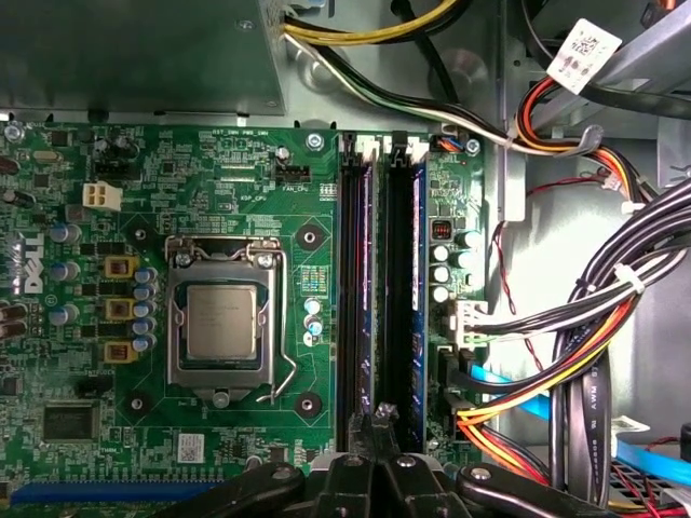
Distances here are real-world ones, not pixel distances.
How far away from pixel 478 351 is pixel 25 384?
0.671 feet

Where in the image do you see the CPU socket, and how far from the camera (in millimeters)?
(220,329), 185 millimeters

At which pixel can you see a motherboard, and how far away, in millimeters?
(163, 163), 190 millimeters

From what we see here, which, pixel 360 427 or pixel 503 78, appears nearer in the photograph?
pixel 360 427

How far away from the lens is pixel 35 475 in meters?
0.185

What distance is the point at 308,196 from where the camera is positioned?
0.193 meters

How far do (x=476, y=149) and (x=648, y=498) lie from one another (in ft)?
0.490

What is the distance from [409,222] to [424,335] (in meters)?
0.047

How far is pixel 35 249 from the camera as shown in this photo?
0.613 feet

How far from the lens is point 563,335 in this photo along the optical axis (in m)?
0.156

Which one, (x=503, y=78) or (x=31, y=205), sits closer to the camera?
(x=31, y=205)

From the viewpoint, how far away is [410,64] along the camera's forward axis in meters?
0.207

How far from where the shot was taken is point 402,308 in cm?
18.5

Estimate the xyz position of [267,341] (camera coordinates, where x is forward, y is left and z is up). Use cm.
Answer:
(18.7, 3.3, -3.3)

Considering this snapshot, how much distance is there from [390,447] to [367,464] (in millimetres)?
17

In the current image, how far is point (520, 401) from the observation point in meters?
0.152

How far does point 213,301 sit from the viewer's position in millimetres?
185

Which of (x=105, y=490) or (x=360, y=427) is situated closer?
(x=360, y=427)

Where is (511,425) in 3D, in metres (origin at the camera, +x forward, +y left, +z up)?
(0.212, -0.083, -0.080)
